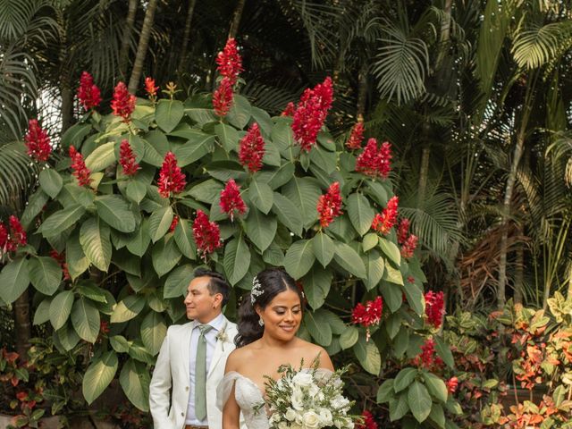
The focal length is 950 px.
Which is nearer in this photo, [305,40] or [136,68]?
[136,68]

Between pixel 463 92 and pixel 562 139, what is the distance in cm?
87

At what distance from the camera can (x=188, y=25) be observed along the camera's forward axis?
23.3 feet

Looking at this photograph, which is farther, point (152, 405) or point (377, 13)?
point (377, 13)

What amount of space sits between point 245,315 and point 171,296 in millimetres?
1198

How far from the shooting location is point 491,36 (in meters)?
6.64

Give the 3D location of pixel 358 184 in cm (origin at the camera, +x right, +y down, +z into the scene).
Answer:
(42, -17, 543)

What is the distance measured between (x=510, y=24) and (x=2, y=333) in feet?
14.8

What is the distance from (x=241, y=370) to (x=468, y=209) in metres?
4.80

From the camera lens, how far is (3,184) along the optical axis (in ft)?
17.4

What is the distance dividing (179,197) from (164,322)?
70 cm

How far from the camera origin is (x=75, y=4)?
6473 mm

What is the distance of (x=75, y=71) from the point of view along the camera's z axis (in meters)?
6.82

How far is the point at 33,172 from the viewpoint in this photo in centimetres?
564

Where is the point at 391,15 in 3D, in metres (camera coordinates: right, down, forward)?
(0.80, -1.52, 7.25)

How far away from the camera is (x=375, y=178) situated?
534 cm

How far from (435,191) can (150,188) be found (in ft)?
9.36

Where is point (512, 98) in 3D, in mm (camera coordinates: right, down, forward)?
(1997, -1020, 8352)

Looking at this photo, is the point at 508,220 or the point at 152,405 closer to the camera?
the point at 152,405

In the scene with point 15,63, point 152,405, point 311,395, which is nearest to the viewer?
point 311,395

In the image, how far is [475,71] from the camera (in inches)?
275

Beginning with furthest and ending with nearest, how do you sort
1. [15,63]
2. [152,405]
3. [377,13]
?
[377,13] > [15,63] > [152,405]

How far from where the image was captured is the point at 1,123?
18.8ft
